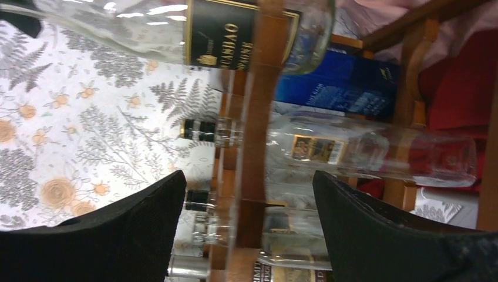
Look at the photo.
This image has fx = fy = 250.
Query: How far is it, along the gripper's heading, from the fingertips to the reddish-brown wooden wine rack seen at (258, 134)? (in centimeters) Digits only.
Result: 1.5
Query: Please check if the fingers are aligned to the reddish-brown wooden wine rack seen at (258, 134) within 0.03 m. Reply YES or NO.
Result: YES
